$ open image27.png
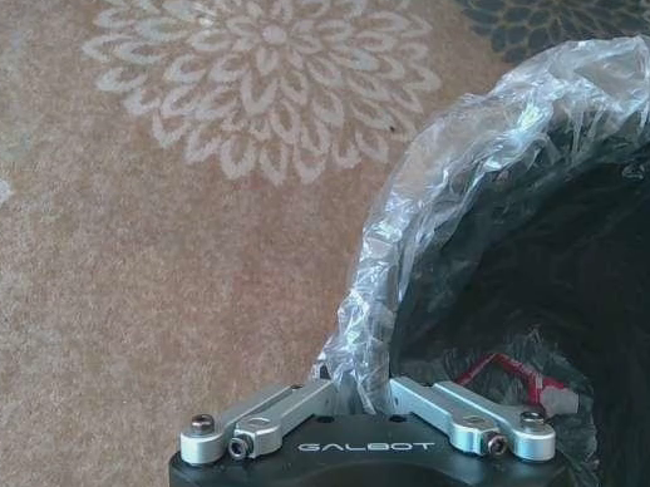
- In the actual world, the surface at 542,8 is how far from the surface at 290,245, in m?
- 0.596 m.
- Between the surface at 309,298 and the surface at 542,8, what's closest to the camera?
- The surface at 309,298.
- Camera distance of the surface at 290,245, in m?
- 0.551 m.
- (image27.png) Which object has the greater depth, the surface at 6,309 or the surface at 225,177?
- The surface at 225,177.
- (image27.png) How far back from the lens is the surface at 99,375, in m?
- 0.459 m.
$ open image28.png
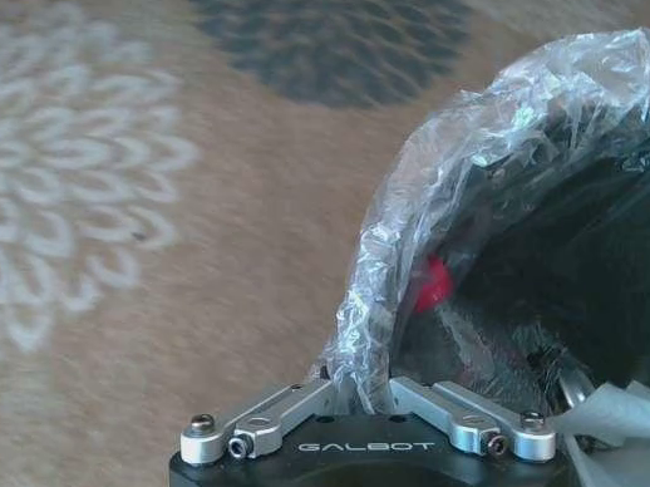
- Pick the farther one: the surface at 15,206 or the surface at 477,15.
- The surface at 477,15.
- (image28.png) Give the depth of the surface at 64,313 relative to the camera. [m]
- 0.458 m.
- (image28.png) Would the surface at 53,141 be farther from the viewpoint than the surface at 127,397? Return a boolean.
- True
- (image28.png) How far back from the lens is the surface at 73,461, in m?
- 0.412 m.
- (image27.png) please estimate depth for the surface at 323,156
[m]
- 0.605 m.
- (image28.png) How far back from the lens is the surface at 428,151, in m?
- 0.168 m.
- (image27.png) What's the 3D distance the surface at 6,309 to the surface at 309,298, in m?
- 0.293 m.
